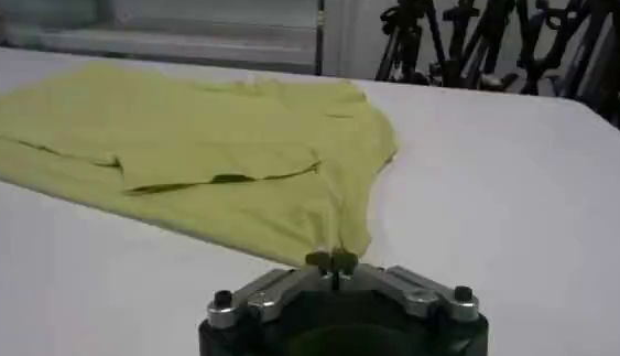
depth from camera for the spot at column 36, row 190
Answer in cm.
I'd say 29.3 cm.
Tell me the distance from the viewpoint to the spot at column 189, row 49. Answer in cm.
About 110.0 cm from the camera.
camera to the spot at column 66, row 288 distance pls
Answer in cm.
Close to 20.4 cm.
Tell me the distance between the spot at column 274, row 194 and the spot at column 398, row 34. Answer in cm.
About 90.7 cm.
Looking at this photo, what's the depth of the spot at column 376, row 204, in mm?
It's 281 mm away.
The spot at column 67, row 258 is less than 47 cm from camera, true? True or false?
True
